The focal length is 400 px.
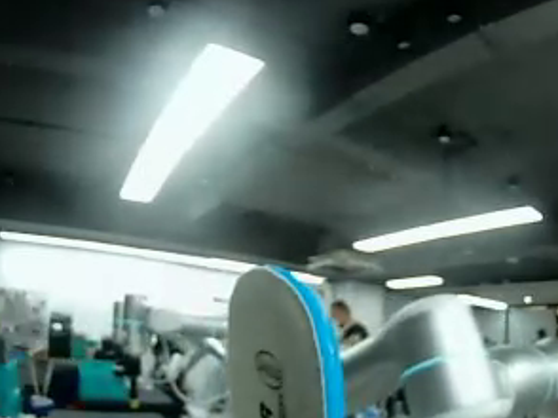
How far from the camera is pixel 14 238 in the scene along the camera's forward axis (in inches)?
178.57

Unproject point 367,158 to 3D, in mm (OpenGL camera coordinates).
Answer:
(790, 479, -3619)

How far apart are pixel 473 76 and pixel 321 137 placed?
117.5cm

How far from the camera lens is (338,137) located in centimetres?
339.1

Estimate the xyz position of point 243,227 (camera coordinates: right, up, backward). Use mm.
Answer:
(-458, -229, -5276)

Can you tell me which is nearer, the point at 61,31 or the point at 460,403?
the point at 460,403

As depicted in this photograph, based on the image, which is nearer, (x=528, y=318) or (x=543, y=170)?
(x=543, y=170)

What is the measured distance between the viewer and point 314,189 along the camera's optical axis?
14.085 ft

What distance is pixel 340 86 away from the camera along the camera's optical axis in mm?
2575

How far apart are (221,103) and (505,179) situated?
9.547 feet

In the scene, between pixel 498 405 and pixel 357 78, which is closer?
pixel 498 405

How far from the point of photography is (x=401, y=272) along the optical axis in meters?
5.203

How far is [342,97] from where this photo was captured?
8.291 feet

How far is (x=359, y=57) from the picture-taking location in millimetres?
2473

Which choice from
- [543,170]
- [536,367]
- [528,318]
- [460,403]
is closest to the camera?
[460,403]

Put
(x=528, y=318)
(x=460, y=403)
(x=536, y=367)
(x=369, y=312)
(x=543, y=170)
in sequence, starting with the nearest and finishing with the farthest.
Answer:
1. (x=460, y=403)
2. (x=536, y=367)
3. (x=543, y=170)
4. (x=528, y=318)
5. (x=369, y=312)

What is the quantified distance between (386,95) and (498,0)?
929mm

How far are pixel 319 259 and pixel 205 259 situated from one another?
1.517 metres

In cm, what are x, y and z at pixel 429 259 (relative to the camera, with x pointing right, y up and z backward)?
(196.4, -60.8, -496.2)

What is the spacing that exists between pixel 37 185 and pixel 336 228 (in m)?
3.932

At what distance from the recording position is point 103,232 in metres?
4.627

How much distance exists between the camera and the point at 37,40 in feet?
7.689

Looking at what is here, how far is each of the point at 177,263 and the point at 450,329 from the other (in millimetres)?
5109
